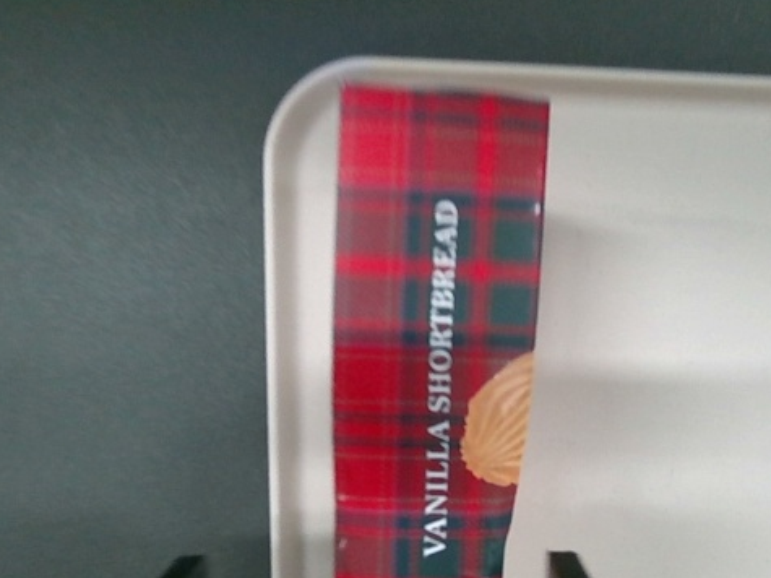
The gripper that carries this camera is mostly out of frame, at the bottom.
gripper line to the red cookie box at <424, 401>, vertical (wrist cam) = up: 5.1 centimetres
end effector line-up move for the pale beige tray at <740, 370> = right: 13.4 centimetres; up: 3.6 centimetres
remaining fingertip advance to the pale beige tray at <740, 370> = 8.1 centimetres
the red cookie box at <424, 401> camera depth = 12.1 centimetres
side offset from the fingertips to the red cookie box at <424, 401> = right: 1.3 centimetres
